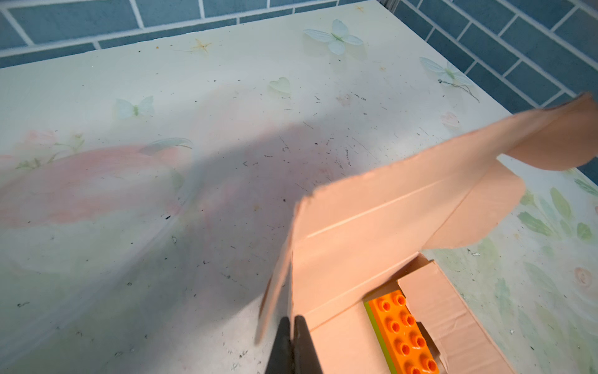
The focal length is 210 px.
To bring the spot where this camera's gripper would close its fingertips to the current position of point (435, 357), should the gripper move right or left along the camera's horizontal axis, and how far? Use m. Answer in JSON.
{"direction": "right", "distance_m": 0.124}

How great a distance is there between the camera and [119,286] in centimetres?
18.1

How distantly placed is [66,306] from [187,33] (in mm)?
369

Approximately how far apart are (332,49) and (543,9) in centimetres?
38.0

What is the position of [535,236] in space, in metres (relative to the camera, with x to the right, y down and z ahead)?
(0.342, 0.041, 0.293)

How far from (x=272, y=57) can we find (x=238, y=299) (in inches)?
13.66

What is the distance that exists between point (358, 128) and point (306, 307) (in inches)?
10.24

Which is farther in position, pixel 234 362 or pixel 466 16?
pixel 466 16

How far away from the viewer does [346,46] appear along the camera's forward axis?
1.332ft

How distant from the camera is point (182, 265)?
0.197 meters

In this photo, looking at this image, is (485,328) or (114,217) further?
(485,328)

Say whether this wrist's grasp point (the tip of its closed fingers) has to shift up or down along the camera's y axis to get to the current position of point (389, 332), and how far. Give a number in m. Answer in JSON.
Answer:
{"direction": "down", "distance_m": 0.052}

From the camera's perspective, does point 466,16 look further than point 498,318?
Yes

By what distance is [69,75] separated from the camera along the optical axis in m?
0.262

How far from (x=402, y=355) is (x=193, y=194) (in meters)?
0.239

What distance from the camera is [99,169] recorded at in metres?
0.220

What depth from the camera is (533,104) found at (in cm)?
43.8

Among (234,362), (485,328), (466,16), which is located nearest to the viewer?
(234,362)

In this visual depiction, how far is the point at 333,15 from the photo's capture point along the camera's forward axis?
0.446 m

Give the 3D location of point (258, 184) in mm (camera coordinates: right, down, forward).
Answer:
(-38, -20, 246)

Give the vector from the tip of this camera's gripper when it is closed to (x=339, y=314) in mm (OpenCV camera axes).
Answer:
(48, 48, 107)

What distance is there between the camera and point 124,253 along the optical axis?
0.192m

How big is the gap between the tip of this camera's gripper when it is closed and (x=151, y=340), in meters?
0.145

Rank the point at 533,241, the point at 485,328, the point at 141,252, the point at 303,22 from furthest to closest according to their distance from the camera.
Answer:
the point at 303,22
the point at 533,241
the point at 485,328
the point at 141,252

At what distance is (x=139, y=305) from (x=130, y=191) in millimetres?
107

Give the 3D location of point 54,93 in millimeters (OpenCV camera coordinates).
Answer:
(-278, -123, 248)

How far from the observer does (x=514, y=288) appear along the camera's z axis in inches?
9.93
